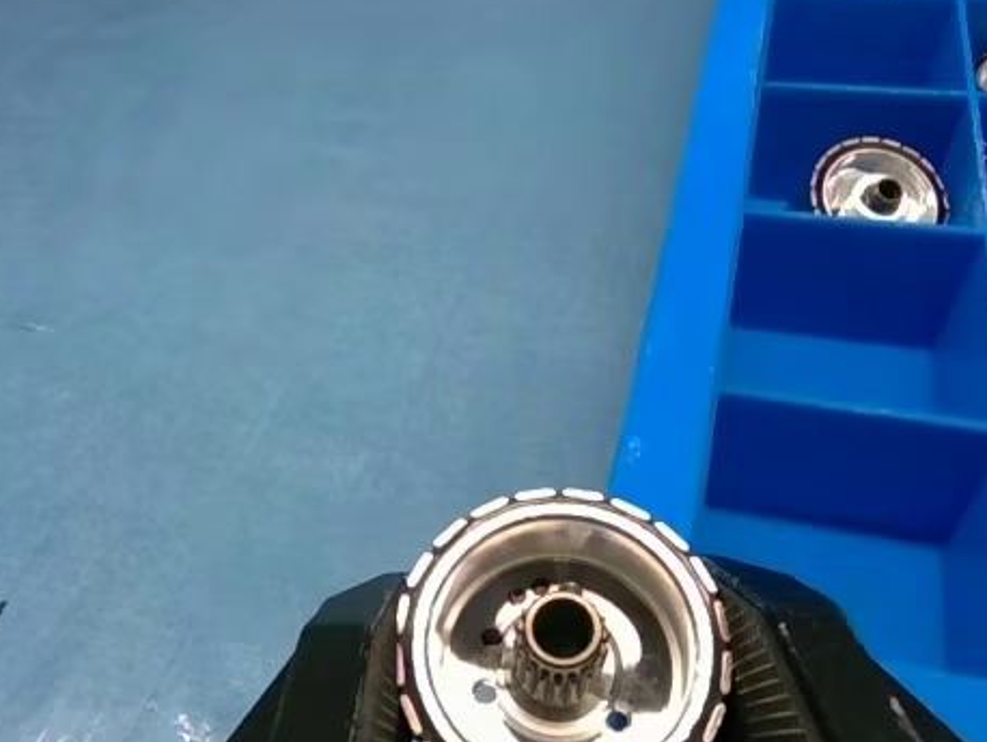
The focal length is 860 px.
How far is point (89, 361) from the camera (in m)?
0.234
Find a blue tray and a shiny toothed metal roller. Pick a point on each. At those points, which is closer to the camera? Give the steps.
Blue tray: at (949, 566), depth ≈ 16.7 cm
Shiny toothed metal roller: at (561, 622), depth ≈ 9.1 cm
Comparison: 9.1 < 16.7
Closer to the camera: shiny toothed metal roller
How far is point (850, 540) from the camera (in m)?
0.178
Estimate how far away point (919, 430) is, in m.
0.152
